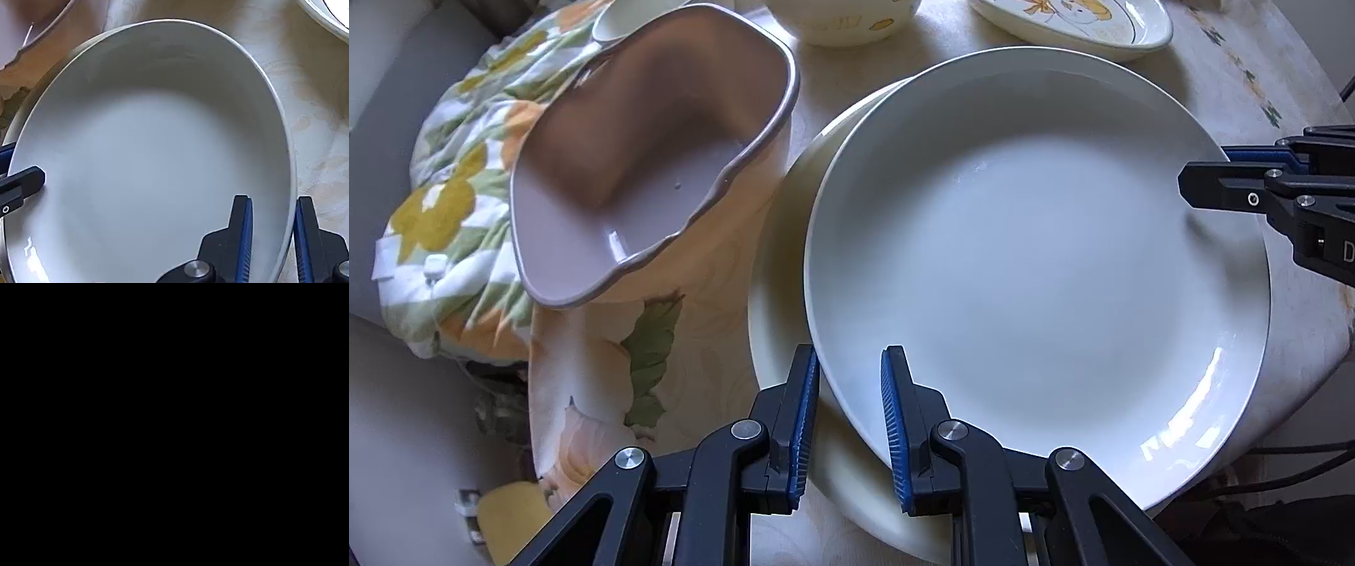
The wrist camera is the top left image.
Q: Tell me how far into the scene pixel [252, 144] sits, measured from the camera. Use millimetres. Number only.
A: 149
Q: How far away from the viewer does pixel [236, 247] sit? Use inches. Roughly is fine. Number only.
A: 4
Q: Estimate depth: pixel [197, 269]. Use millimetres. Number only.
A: 81
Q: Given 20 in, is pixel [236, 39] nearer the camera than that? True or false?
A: True
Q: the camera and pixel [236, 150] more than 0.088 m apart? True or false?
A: True
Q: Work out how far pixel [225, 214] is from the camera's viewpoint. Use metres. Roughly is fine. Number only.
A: 0.15
